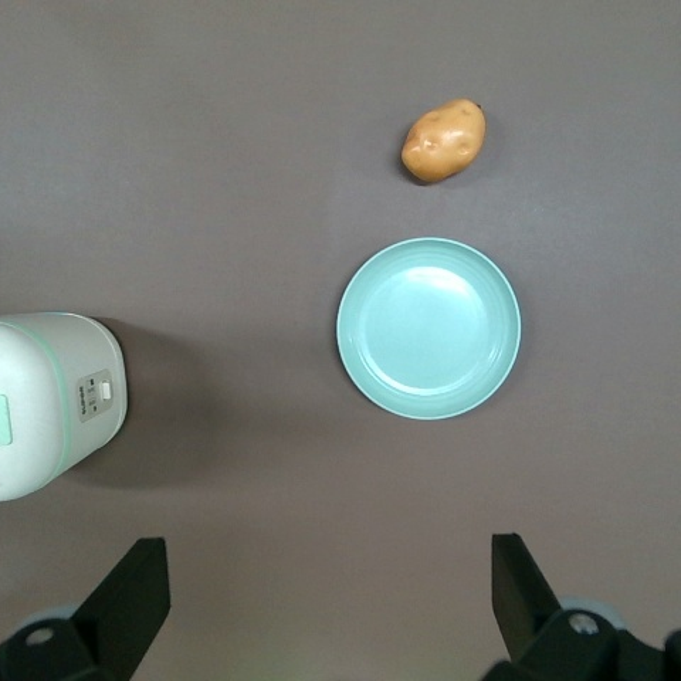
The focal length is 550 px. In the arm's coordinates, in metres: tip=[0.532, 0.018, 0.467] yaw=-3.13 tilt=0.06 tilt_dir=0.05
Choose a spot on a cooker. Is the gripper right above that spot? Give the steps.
Cooker: pixel (10, 412)
Going straight down, the gripper lands at: (385, 335)
Error right in the picture ≈ -0.311 m
Error up in the picture ≈ -0.039 m
Picture right, in the arm's axes = (cos(yaw), sin(yaw)) = (cos(-3.13), sin(-3.13)) = (-1.000, -0.012)
Picture up, in the arm's axes = (-sin(yaw), cos(yaw)) = (0.012, -1.000)
Move = error right × picture right + error up × picture up = -0.311 × (-1.000, -0.012) + (-0.039) × (0.012, -1.000) = (0.311, 0.043) m
Target = tip + move = (0.532, 0.018) + (0.311, 0.043) = (0.843, 0.061) m
Distance to move = √(0.311² + 0.043²) = 0.314 m
Lined up (within 0.02 m)? 0.314 ≥ 0.02, so no
